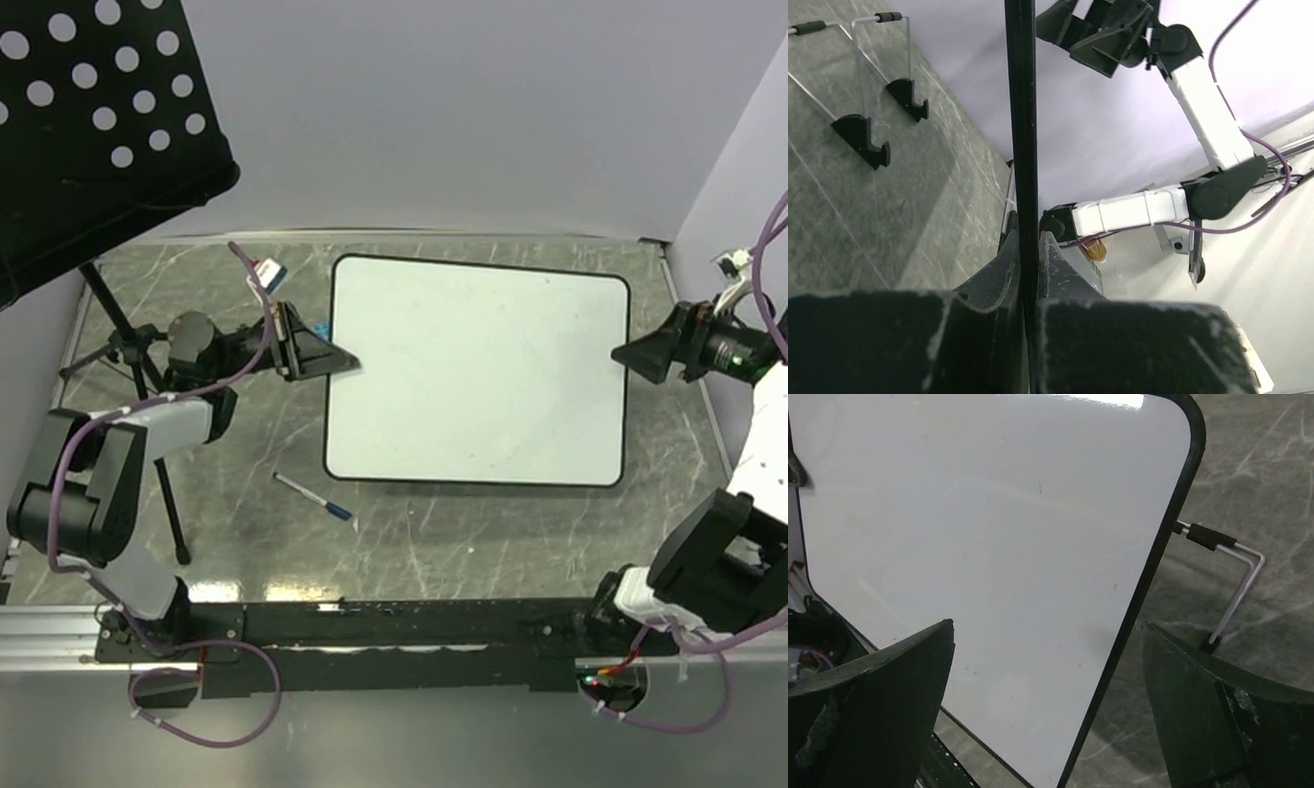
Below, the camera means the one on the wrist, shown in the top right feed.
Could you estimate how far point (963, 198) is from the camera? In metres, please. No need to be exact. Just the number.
0.57
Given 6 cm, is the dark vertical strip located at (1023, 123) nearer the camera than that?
no
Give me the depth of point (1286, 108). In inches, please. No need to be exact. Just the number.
31
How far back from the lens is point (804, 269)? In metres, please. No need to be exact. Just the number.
0.29
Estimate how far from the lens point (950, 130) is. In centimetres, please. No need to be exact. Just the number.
62
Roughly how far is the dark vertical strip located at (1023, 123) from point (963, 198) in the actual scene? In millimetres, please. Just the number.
510
